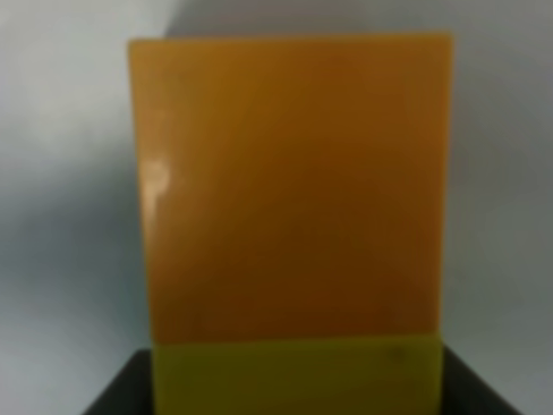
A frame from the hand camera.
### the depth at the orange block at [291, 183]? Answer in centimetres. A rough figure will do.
10 centimetres from the camera.

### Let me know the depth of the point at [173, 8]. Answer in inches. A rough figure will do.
The depth is 5 inches.

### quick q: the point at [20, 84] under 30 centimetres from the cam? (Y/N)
Y.

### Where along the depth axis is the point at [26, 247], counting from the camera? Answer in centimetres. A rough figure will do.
Looks like 13 centimetres.

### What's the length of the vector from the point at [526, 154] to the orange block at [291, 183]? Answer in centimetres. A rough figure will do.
About 5 centimetres, straight-line.

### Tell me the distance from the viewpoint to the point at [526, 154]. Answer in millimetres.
It's about 129 millimetres away.

